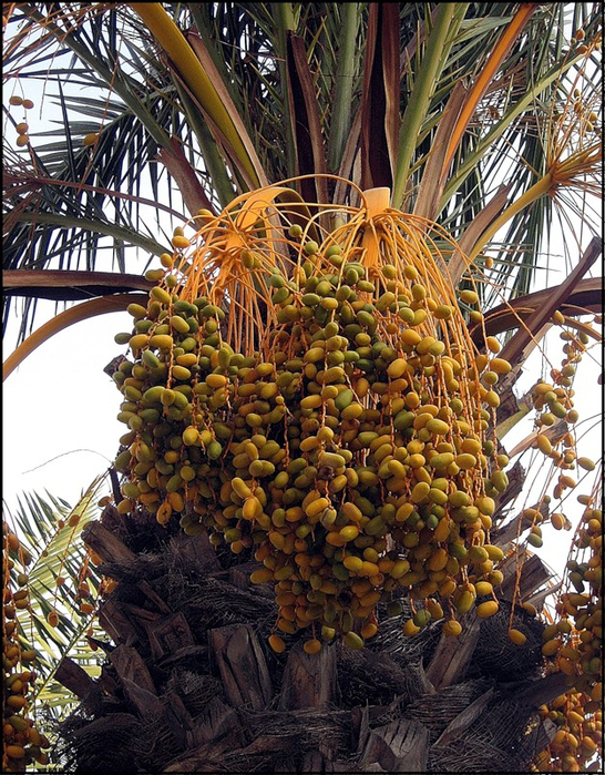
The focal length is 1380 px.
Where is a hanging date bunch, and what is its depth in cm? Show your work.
Location: (319, 411)
Opposite edges: (223, 212), (452, 634)
Apparent size = √((452 − 223)² + (634 − 212)²) = 480 px
True size ≈ 60.0 cm
Distance from the camera = focal length × true size / apparent size = 1380 × 60.0 / 480 = 172.5 cm
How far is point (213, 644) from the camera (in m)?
1.972
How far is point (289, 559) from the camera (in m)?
1.714
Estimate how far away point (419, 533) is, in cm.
167.1
